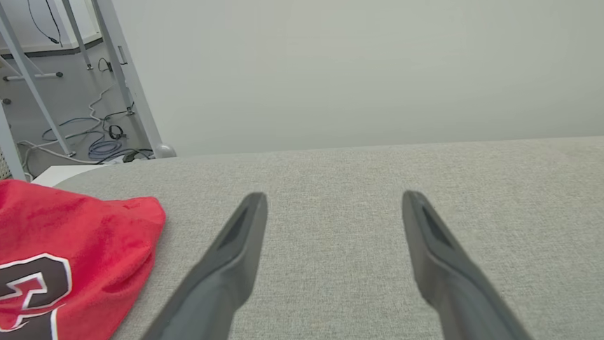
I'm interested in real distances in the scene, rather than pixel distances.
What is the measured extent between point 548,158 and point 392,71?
300mm

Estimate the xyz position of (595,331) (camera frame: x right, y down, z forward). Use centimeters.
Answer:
(19.7, 10.8, 20.8)

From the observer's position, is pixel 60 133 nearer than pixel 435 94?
No

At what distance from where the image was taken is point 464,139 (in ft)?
2.159

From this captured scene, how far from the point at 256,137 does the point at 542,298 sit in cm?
58.4

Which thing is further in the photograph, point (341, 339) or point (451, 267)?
point (341, 339)

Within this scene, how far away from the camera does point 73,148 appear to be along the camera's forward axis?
1374 millimetres

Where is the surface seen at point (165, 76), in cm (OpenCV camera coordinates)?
(-26.1, -18.1, 67.5)

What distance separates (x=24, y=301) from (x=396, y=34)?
1.899ft

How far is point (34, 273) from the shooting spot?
0.231m

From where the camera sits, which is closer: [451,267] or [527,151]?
[451,267]

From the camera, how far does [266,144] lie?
72.9 centimetres

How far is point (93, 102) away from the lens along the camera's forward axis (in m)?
1.803

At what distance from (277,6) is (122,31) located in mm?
292

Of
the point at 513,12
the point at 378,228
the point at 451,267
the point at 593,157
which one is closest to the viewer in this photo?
the point at 451,267

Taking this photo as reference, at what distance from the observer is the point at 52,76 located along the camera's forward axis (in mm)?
2241

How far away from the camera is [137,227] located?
0.957 ft

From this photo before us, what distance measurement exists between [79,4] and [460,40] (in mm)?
2690

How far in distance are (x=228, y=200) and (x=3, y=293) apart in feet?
0.636

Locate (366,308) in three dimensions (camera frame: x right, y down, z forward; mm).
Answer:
(47, 100, 242)

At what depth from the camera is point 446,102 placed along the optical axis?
2.043 feet

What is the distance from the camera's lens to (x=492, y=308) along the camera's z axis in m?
0.062

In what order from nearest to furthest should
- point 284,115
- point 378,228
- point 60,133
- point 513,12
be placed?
point 378,228 < point 513,12 < point 284,115 < point 60,133
